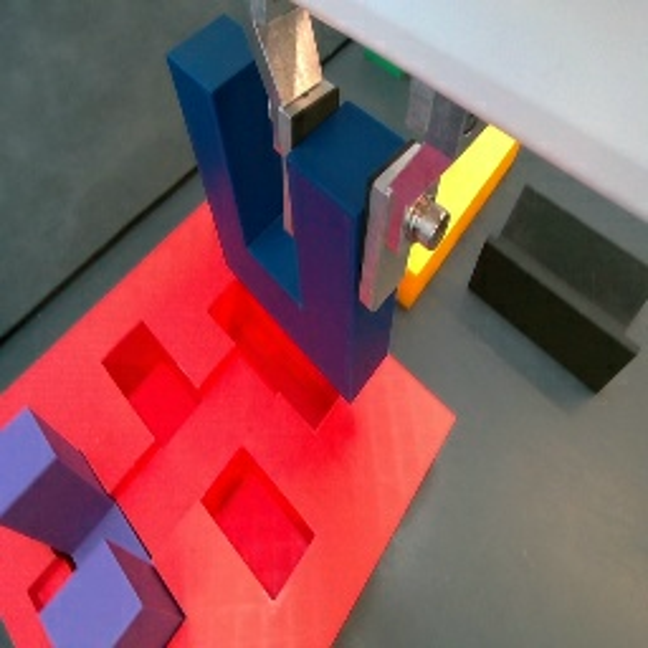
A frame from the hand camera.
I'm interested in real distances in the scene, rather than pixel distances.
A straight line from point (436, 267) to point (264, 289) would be two hundred four millimetres long.
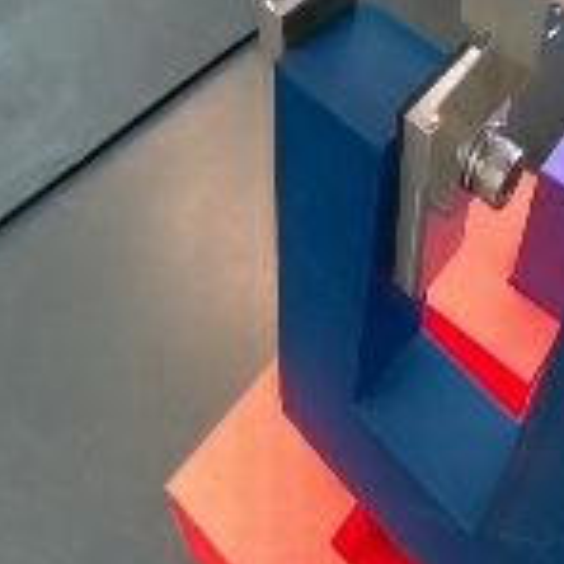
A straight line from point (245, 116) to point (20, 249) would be one hundred seventy millimetres long.
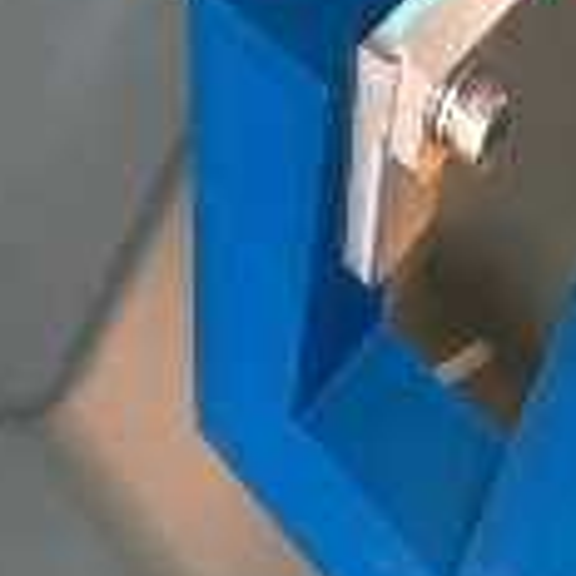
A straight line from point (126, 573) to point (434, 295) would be two hundred thirty-six millimetres long.
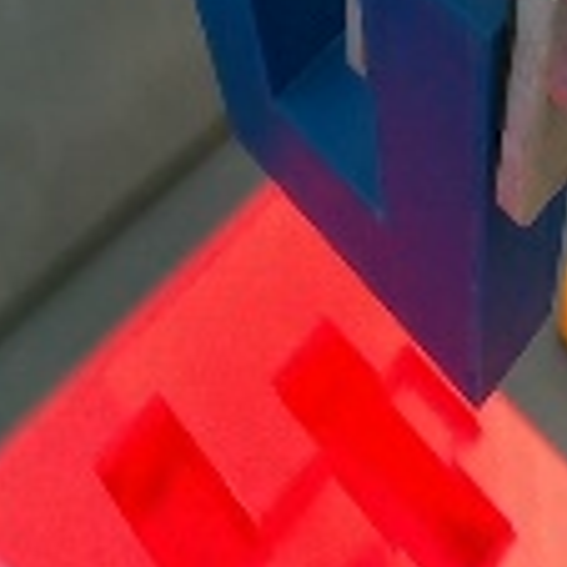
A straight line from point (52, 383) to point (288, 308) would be one hundred thirty-five millimetres long.
